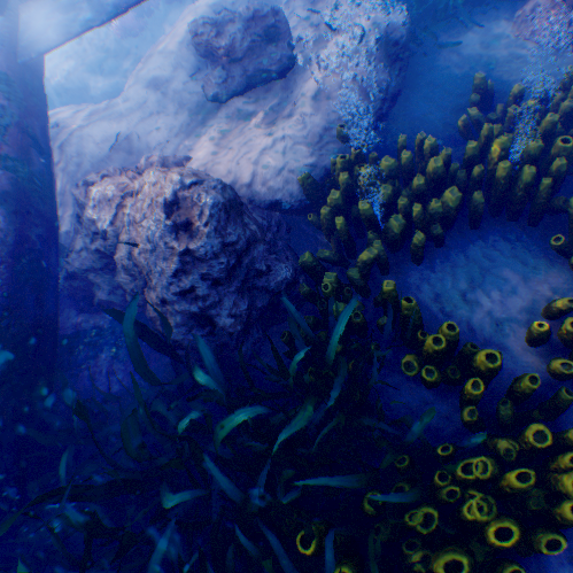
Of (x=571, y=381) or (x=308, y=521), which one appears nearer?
(x=308, y=521)

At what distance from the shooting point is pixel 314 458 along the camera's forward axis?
320 centimetres

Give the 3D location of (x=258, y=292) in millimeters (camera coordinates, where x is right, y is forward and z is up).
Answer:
(-263, 3517, -47)

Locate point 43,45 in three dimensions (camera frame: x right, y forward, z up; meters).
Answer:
(-3.48, 5.10, 3.46)

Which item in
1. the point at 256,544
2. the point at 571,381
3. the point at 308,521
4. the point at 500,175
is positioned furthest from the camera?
the point at 500,175

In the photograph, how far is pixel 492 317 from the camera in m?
3.32

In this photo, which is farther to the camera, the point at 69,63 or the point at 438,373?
the point at 69,63

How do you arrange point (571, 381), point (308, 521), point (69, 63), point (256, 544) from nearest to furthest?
point (308, 521) < point (256, 544) < point (571, 381) < point (69, 63)

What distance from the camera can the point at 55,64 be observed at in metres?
12.5

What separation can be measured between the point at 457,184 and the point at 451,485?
8.74 feet

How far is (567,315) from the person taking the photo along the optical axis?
9.80 feet

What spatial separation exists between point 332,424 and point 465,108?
4.41 meters

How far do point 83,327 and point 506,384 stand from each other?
4530 millimetres

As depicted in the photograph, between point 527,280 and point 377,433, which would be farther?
point 527,280

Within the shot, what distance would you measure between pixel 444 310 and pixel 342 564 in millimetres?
2191

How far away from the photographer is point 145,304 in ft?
13.3

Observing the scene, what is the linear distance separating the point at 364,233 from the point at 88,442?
354 cm

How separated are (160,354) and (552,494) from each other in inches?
144

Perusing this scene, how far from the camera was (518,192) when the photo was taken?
132 inches

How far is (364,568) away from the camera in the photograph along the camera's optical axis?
2.57 meters

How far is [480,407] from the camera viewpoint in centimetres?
301

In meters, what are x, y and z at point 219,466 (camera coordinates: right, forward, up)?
(-0.60, 3.38, -1.61)

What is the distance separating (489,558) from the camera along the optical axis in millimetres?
2359
